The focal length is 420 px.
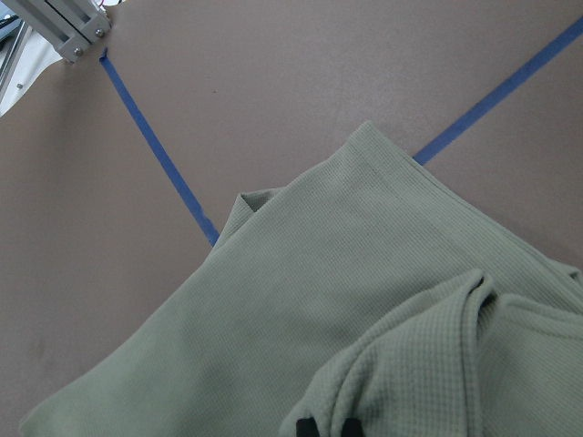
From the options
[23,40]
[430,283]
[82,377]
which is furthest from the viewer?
[23,40]

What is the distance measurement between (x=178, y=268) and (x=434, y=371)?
216 mm

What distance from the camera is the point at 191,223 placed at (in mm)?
343

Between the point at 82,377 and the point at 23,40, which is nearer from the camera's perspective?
the point at 82,377

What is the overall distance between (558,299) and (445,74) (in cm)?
17.3

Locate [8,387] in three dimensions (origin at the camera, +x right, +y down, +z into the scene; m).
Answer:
(-0.237, 0.142, 0.350)

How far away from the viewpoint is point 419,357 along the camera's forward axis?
18.1cm

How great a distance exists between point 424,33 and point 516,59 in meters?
0.072

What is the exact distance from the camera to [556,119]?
267mm

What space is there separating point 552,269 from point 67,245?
0.381m

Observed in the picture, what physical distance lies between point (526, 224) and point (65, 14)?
1.587 ft

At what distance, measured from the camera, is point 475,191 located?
10.60 inches

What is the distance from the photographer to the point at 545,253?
242mm

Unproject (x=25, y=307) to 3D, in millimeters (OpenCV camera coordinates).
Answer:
(-240, 81, 377)

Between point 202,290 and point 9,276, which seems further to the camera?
point 9,276

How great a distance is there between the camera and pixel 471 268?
0.246 meters

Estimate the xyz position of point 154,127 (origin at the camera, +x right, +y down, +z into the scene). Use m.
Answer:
(-0.132, -0.085, 0.403)

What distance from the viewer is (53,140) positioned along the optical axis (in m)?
0.455

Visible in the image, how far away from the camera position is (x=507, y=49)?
0.297 m

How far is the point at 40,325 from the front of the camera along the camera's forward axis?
1.187 feet

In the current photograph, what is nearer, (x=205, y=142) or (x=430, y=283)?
(x=430, y=283)

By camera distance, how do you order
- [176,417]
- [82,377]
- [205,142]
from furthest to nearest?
[205,142], [82,377], [176,417]

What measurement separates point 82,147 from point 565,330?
435 millimetres
